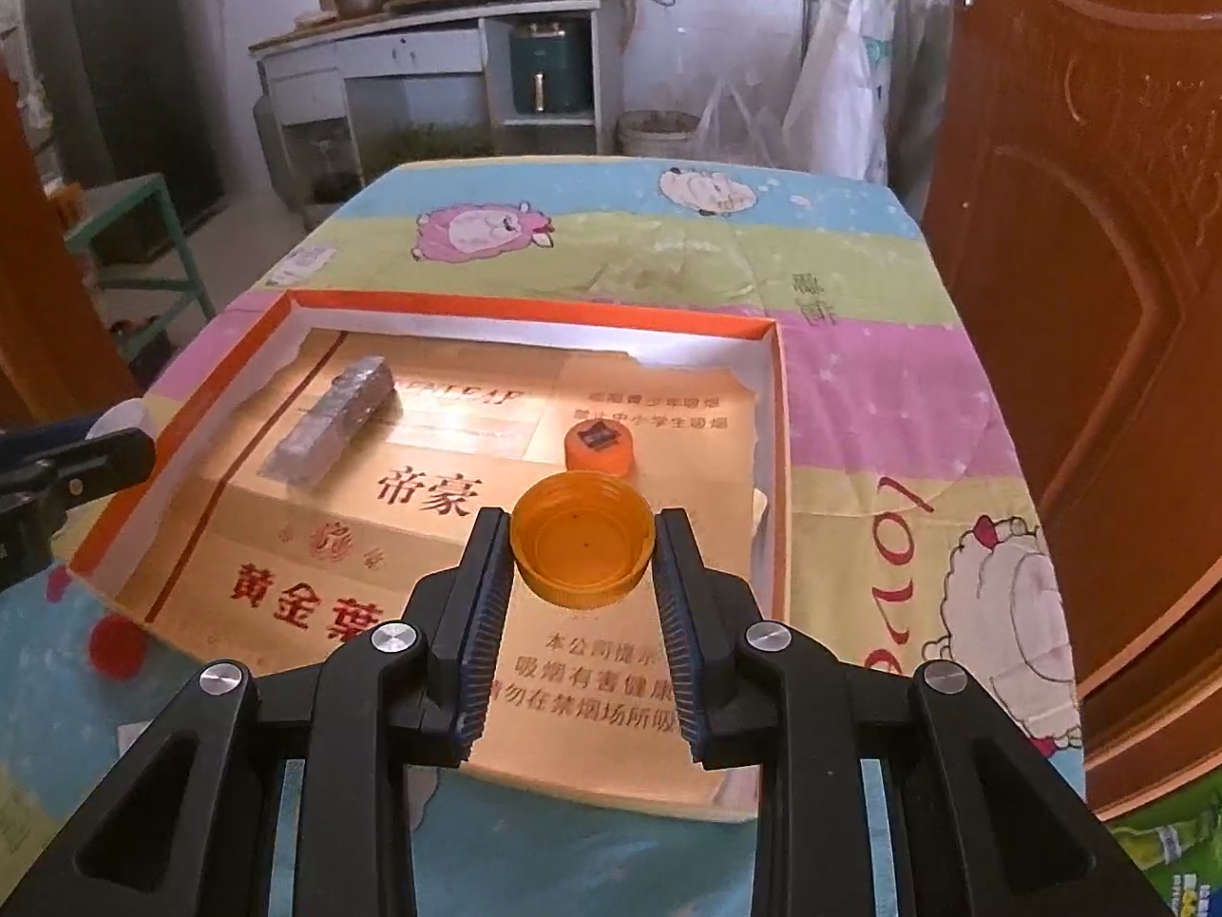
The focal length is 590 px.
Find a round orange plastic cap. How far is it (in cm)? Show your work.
Pixel: (584, 530)
Edges: (582, 470), (582, 608)
Apparent size = 608 - 470 = 138 px
Actual size: about 2.9 cm
Depth = focal length * actual size / apparent size = 590 * 2.9 / 138 = 12.4 cm
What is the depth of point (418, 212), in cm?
49.6
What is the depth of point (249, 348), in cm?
30.8
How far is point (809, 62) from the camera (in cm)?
127.5
